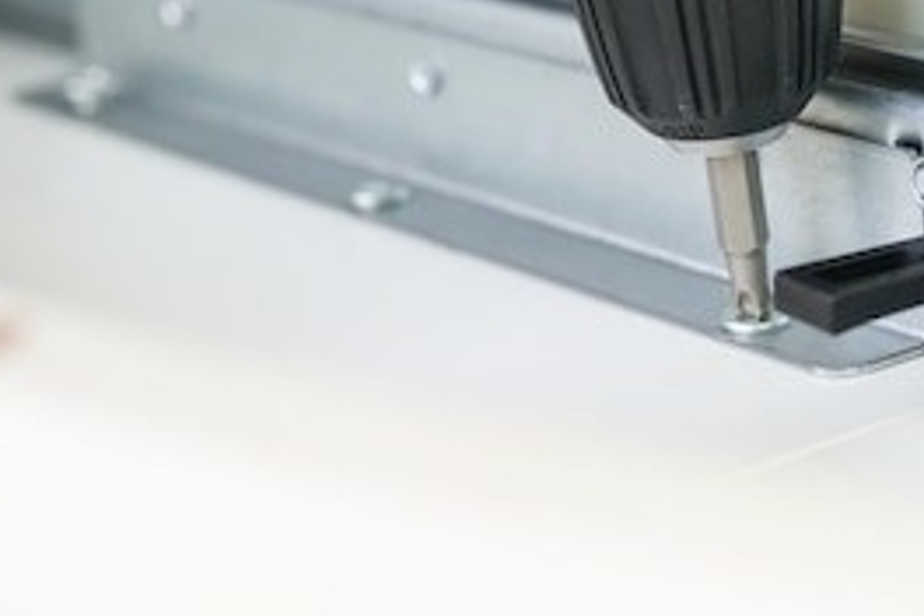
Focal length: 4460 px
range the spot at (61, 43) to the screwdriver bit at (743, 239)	0.259 meters
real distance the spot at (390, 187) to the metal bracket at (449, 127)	0.016 meters
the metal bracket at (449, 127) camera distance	0.772 meters
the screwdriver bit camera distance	0.683 meters
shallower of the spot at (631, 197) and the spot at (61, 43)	the spot at (631, 197)
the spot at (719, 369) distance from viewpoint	0.680 meters
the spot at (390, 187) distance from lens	0.778 meters
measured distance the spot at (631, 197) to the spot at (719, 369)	0.059 meters
